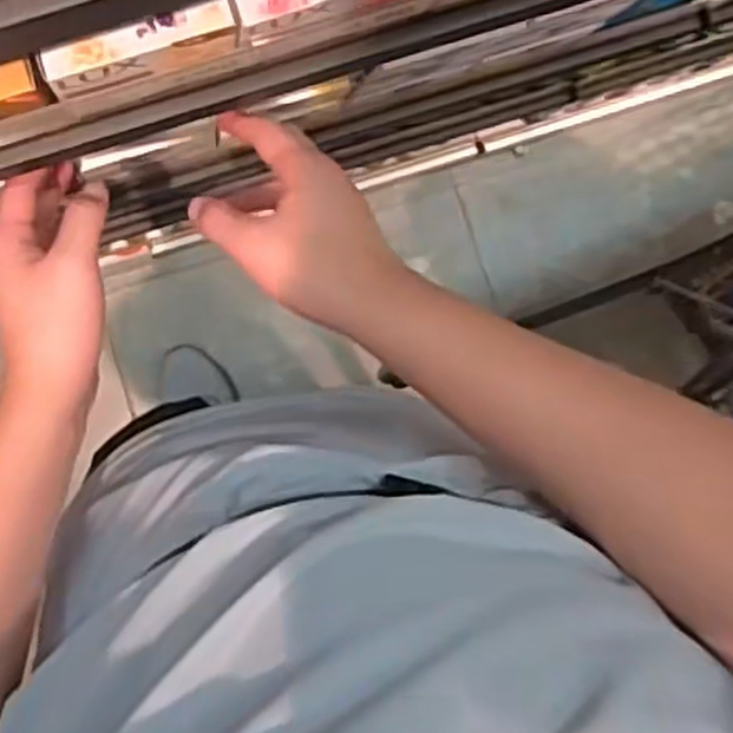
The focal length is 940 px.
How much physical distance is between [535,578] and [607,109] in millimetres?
1232

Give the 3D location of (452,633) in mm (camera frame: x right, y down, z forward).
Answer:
(26, 88, 367)

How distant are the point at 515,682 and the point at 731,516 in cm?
11.9

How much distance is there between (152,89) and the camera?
1.415ft

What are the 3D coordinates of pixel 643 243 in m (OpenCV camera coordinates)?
(0.439, -0.217, 1.647)

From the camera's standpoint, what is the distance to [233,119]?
1.735 ft

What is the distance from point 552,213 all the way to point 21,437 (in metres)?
1.270

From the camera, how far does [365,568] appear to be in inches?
15.31

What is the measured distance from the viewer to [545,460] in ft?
1.476

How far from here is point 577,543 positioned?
0.436 m

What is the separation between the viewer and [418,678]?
0.350 metres

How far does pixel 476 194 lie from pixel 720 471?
1.234m

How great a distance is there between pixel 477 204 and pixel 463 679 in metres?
1.323

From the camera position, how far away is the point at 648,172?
64.73 inches

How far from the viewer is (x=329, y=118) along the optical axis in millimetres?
690

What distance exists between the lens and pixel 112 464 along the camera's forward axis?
61.2 cm

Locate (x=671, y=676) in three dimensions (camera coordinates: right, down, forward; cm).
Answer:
(10.2, 10.3, 39.2)

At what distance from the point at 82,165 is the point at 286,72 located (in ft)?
0.617
